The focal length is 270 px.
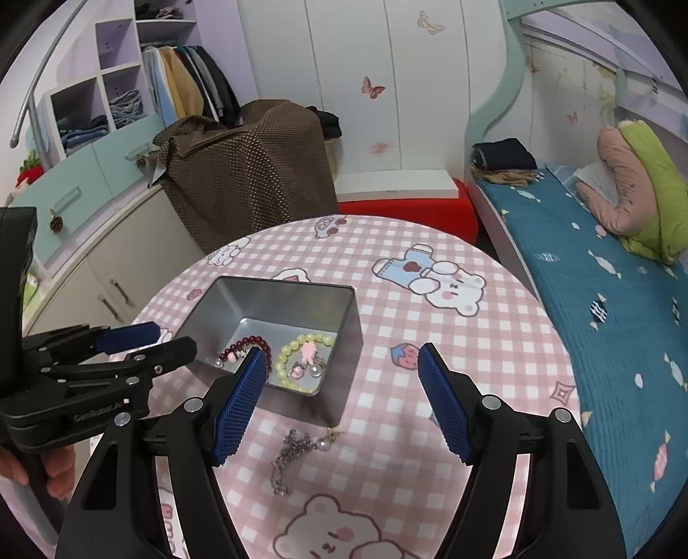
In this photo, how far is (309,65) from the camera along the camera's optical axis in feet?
3.44

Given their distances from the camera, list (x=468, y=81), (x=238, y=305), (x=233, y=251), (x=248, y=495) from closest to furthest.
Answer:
(x=248, y=495) < (x=238, y=305) < (x=233, y=251) < (x=468, y=81)

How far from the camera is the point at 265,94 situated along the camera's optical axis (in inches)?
46.39

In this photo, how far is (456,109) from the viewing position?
1098 millimetres

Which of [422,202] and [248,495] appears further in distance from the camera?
[422,202]

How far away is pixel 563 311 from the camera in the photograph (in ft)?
1.71

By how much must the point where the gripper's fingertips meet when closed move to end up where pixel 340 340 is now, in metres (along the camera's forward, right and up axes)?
(0.045, 0.000, 0.000)

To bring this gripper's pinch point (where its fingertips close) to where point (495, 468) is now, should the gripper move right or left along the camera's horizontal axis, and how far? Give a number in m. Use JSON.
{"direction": "right", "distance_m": 0.038}

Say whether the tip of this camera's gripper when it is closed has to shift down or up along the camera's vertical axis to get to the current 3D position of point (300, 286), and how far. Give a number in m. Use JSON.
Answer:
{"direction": "up", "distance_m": 0.036}

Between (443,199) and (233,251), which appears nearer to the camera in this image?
(233,251)

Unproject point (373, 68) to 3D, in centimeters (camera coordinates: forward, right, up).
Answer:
(102.7, 17.9, 112.3)

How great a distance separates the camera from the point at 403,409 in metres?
0.19

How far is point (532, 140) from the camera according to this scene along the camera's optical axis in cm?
106.7

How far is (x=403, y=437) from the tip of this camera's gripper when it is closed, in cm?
10.5

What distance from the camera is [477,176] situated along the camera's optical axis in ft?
3.77

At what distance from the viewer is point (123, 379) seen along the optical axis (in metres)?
0.09

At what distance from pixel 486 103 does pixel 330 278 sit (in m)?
1.42

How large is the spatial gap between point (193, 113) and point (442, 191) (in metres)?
1.23

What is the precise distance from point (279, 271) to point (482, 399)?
31.3cm

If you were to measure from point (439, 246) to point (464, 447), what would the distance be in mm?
308

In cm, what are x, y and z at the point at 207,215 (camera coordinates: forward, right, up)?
(92.5, -51.8, 27.5)

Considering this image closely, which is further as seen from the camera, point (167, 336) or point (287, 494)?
point (167, 336)

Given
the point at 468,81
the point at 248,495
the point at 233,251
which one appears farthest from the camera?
the point at 468,81

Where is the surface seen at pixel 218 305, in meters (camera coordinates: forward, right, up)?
(0.255, -0.125, -0.020)

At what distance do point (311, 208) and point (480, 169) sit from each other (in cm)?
86.5

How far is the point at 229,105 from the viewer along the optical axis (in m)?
1.07

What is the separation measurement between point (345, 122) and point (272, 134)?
722mm
